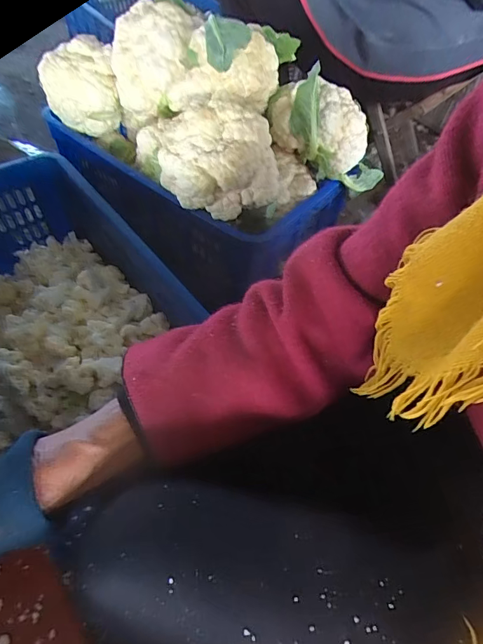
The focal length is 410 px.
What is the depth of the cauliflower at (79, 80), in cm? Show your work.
Edges: (87, 34), (87, 136)
Actual size ≈ 16.6 cm
Size in the image = 136 − 34 = 102 px
Depth = focal length × actual size ÷ size in the image = 410 × 16.6 ÷ 102 = 66.7 cm
